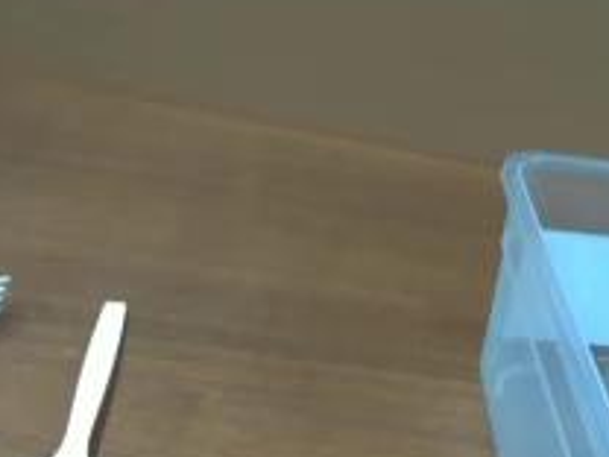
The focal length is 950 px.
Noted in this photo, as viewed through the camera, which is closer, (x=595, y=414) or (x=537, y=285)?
(x=595, y=414)

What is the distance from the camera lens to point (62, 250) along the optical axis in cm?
47.3

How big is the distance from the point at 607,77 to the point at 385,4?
146 millimetres

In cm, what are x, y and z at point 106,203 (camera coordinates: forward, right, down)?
(51.6, -10.2, -1.3)

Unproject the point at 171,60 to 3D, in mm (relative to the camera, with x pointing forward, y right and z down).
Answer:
(629, -84, -108)

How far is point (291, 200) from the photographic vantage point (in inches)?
21.41

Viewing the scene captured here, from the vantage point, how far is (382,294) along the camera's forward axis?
0.469 m

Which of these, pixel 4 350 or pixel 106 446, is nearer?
pixel 106 446

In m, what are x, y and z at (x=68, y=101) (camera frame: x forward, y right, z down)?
(0.631, -0.148, -0.081)

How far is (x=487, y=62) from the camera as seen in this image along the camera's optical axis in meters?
0.592

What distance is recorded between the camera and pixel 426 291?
477 millimetres

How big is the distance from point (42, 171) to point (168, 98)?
0.417 feet

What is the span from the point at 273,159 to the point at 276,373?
0.693 feet

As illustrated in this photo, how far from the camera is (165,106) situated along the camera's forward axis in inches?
25.21

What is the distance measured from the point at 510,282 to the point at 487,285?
0.422 feet

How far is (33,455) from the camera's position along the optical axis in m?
0.349

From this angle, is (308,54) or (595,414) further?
(308,54)

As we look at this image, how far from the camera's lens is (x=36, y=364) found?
39.4cm

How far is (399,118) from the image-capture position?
620 mm

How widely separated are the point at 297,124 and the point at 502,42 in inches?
5.67

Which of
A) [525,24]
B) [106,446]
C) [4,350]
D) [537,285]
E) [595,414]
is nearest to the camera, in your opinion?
[595,414]

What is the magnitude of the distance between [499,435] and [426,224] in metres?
0.185

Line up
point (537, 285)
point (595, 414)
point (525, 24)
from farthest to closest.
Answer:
point (525, 24) > point (537, 285) > point (595, 414)
